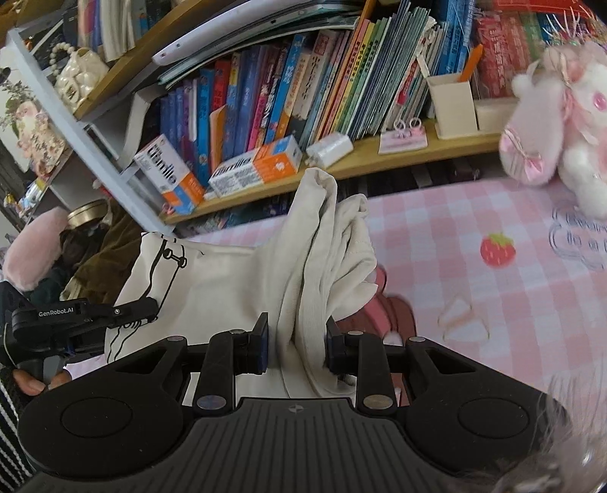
I'm checking: the wooden bookshelf seen at 379,159 further than 6 inches from the camera?
1. Yes
2. No
-> 1.
is the camera less than 6 inches away from the spot at 210,53
1. Yes
2. No
-> 2.
Estimate depth: the spot at 473,328.
1. 5 inches
2. 8 inches
-> 2.
Order the spot at 450,305 and the spot at 321,83 by distance to the camera: which is closest?
1. the spot at 321,83
2. the spot at 450,305
-> 2.
Which is closer: the pink checked tablecloth seen at 474,303, the spot at 503,207?
1. the pink checked tablecloth seen at 474,303
2. the spot at 503,207
-> 1.
How far off is the spot at 470,145 from whoever took this picture?
1. 11 inches
2. 19 inches
3. 6 inches
4. 3 inches
-> 1.
